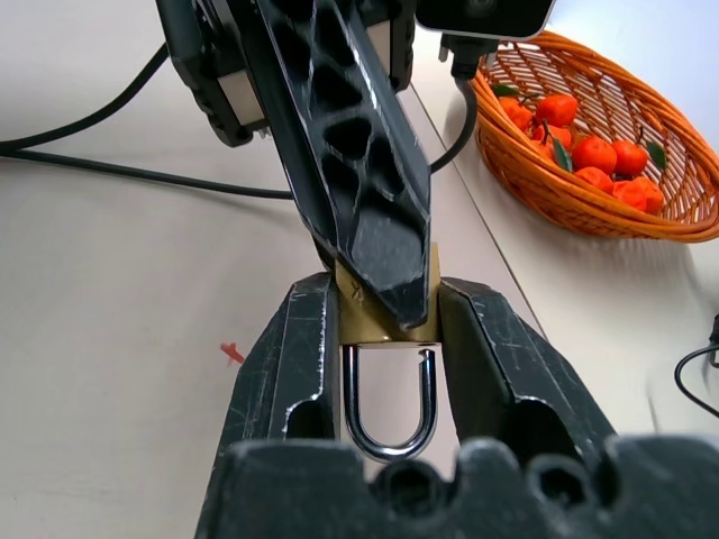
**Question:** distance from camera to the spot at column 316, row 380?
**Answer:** 6 cm.

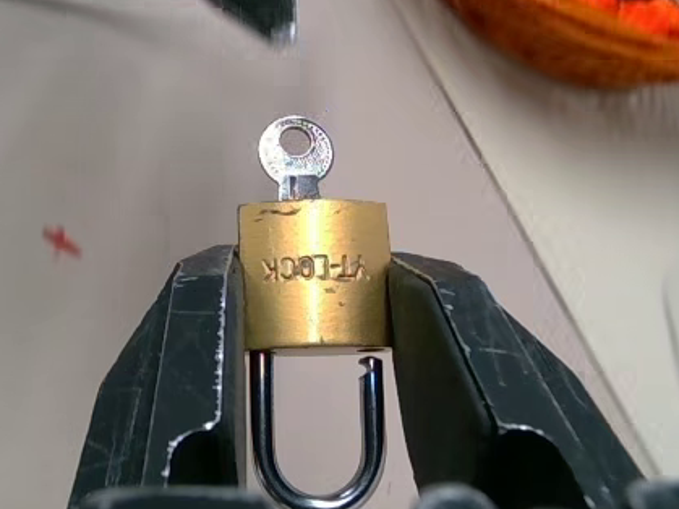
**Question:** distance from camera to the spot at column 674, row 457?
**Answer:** 29 cm.

